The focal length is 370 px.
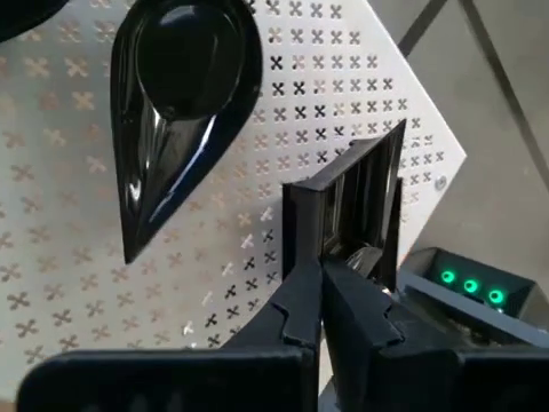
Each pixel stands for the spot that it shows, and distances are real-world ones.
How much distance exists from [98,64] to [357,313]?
0.401ft

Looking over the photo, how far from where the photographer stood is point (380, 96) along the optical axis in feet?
0.647

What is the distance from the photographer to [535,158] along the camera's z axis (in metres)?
2.210

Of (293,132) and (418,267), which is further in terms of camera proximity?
(418,267)

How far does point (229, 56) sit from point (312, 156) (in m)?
0.066

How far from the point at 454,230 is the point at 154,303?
2.007 metres

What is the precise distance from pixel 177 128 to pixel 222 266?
0.232ft

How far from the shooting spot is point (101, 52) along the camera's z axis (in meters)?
0.132

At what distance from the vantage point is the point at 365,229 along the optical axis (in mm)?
155

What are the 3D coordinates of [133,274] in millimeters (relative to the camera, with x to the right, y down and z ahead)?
(-58, 28, 155)

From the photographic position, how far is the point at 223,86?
140 millimetres

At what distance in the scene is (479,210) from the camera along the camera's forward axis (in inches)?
78.49

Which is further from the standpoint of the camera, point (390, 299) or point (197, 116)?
point (197, 116)

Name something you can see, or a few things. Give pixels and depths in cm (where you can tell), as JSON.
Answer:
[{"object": "small black square plate", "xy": [356, 196]}, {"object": "black teardrop plate", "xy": [184, 103], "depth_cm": 13.4}]

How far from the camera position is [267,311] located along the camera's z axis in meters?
0.069

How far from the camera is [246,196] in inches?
6.77

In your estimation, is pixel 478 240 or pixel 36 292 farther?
pixel 478 240

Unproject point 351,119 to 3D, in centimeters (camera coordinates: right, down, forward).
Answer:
(4.0, -4.5, 19.1)
